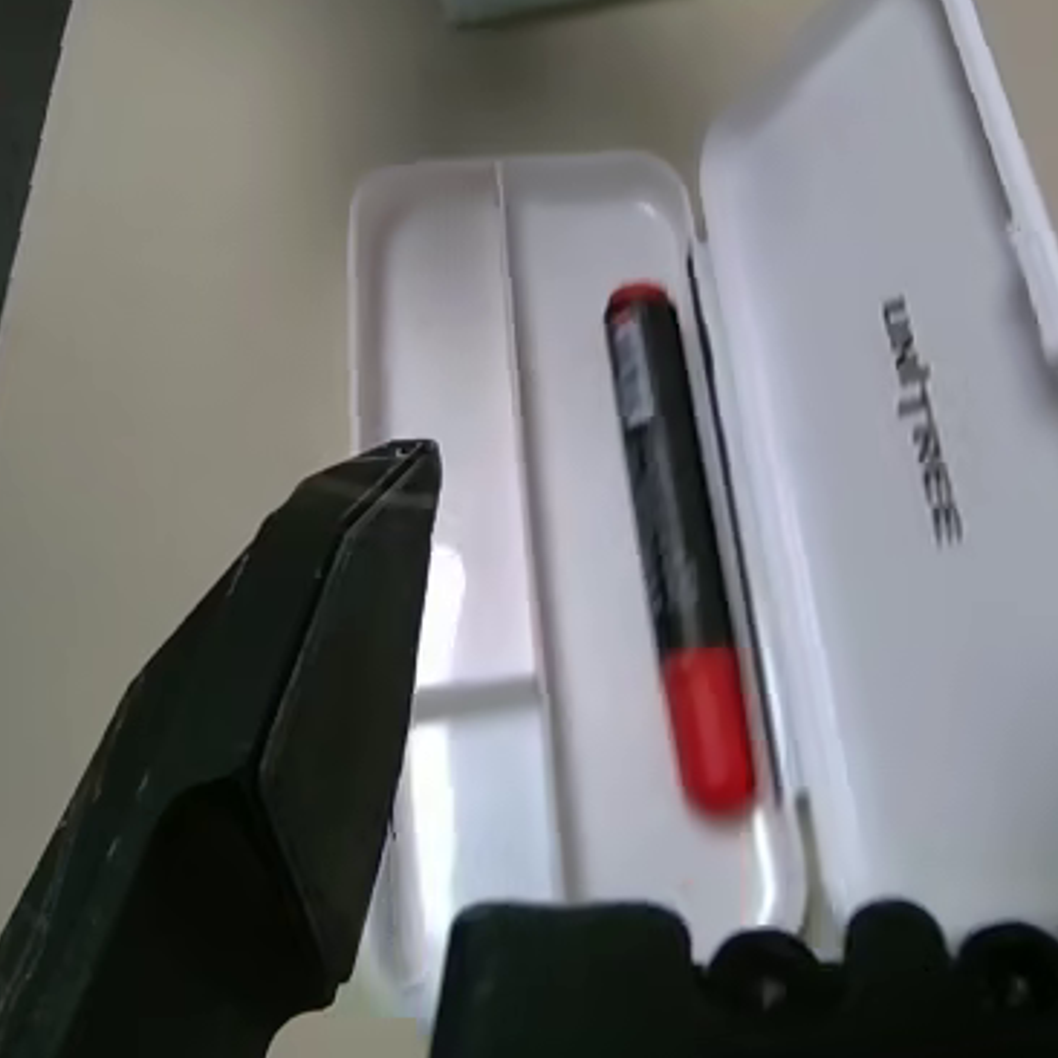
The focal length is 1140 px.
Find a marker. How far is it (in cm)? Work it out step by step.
Location: (698, 648)
Edges: (635, 283), (725, 813)
Span in pixels = √((725 − 635)² + (813 − 283)²) = 538 px
Physical span ≈ 12.3 cm
Depth = focal length × physical span / span in pixels = 1140 × 12.3 / 538 = 26.1 cm
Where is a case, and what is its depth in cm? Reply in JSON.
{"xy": [909, 403], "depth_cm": 23.2}
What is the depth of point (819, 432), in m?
0.25
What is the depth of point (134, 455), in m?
0.26
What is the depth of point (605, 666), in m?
0.25
